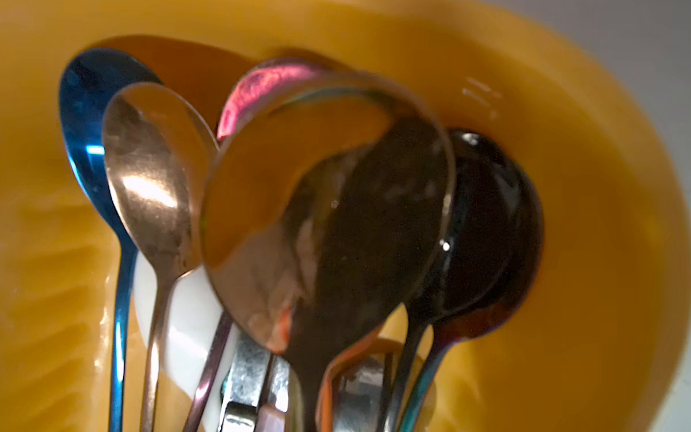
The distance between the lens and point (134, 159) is 9.4 cm.
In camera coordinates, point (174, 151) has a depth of 9.6 cm.
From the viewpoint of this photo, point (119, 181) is 9.4 cm away.
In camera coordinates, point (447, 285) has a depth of 10.4 cm.
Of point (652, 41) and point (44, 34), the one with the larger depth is point (652, 41).
